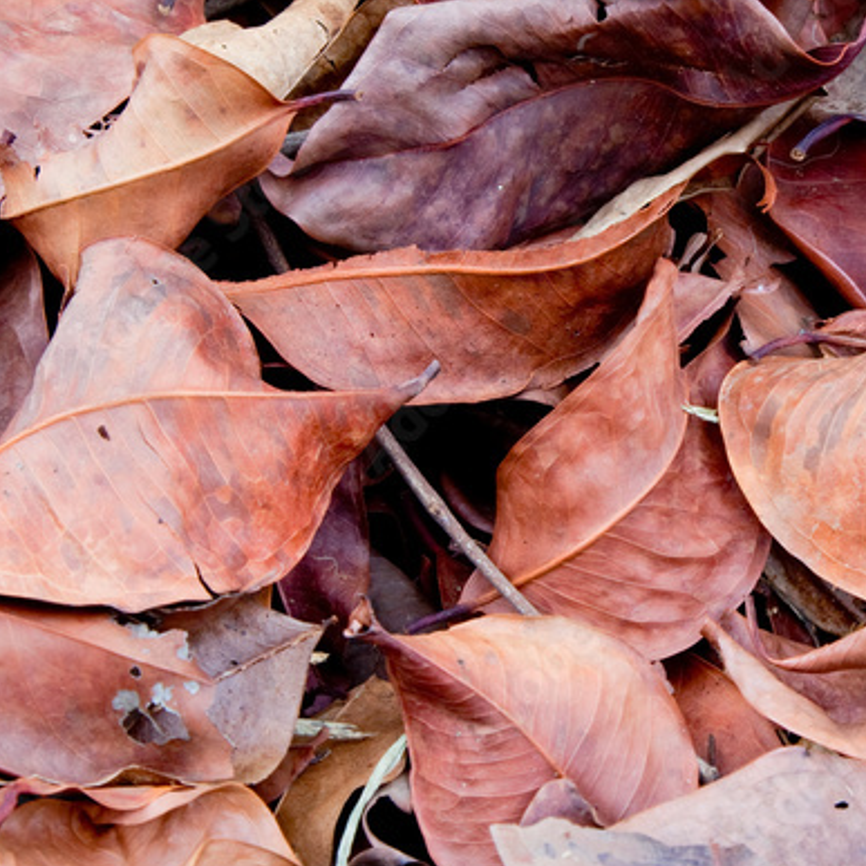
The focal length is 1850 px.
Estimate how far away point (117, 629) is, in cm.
27.0
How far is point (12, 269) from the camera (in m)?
0.308
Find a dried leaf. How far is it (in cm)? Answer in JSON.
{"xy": [139, 455], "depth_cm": 27.5}
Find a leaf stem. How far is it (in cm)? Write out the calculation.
Location: (450, 524)
Edges: (379, 426), (526, 614)
Span in the image = √((526 - 379)² + (614 - 426)²) = 239 px
Real span ≈ 3.9 cm
Depth = focal length · real span / span in the image = 1850 · 3.9 / 239 = 30.2 cm
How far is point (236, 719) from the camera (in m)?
0.276
